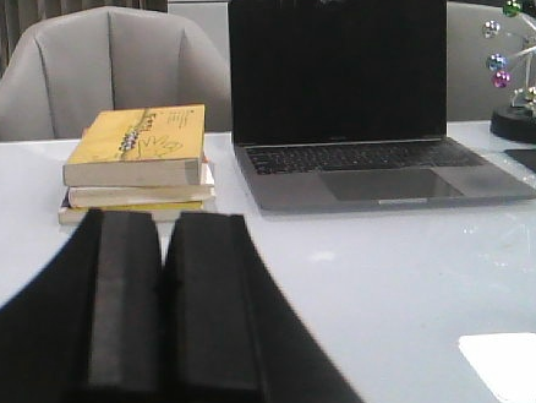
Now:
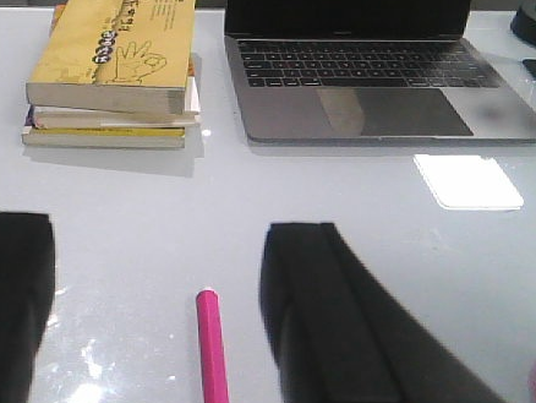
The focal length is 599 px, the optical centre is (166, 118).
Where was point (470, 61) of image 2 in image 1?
[455, 150]
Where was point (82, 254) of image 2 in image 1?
hidden
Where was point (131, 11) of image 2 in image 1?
[150, 120]
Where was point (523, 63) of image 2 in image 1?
[505, 152]
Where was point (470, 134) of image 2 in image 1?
[461, 195]
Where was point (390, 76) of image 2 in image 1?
[384, 163]
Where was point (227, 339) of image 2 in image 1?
hidden
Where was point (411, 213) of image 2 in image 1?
[416, 252]
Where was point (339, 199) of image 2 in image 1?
[348, 245]
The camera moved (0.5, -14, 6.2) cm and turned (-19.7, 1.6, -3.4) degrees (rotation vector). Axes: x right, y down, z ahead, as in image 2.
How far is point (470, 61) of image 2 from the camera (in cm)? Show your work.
In image 1: (455, 150)
Lens distortion: small
Corrected for the turn = (455, 150) rotated by (19.7, -1.6, 3.4) degrees = (448, -42)
Parallax in y = -42 − 61 = -103 px
Pixels from centre = -42 − 118 = -160 px
Depth = (focal length × move down − pixels from centre × move ahead) / parallax = (599 × (-14) − (-160) × 6.2) / (-103) = (-8386 − (-992)) / (-103) = -7394 / (-103) = 71.8 cm
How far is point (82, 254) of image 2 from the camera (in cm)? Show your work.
In image 1: hidden, so can't triangulate
Depth by eye ≈ 46.4 cm
